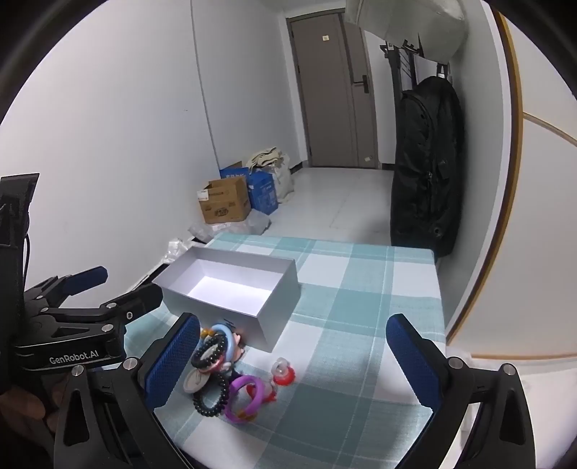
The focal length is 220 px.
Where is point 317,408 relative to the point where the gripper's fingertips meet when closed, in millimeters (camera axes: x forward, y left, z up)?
(37, -20, -110)

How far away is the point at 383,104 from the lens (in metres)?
1.812

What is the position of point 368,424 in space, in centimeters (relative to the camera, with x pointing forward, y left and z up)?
(14.3, -6.5, -15.4)

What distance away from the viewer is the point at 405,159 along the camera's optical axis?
1.280ft

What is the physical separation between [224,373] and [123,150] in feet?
3.645

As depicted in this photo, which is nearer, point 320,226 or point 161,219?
point 161,219

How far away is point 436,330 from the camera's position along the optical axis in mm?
208

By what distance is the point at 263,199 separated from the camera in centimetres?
145.7

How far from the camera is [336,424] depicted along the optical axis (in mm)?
150

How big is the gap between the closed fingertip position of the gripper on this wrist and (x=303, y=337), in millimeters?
130

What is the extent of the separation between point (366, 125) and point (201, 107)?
171.0 centimetres

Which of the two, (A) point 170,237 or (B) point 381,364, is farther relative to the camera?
(A) point 170,237

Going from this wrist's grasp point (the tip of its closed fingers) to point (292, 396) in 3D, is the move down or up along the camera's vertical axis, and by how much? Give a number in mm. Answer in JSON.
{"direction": "down", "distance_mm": 104}

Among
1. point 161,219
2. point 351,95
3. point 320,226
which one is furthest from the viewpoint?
point 351,95

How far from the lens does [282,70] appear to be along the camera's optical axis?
1.832 metres

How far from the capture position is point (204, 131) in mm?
1193

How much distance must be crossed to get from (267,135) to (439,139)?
181.8cm

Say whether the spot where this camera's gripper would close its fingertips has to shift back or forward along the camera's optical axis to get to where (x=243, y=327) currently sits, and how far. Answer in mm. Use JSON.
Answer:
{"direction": "forward", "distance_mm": 87}

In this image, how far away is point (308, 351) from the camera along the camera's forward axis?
22.5 cm

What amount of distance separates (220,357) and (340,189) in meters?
1.811

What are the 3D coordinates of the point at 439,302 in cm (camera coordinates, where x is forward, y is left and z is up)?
(24.0, -18.9, -6.8)

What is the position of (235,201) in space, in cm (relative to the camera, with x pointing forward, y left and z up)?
(118.1, 32.7, 27.1)

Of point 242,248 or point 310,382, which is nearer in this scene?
point 310,382

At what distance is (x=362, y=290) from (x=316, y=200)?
1460mm

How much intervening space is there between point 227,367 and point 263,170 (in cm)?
150.0

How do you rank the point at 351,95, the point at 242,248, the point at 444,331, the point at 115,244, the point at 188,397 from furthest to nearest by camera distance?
the point at 351,95 > the point at 115,244 > the point at 242,248 > the point at 444,331 > the point at 188,397

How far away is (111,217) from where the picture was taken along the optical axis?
776 millimetres
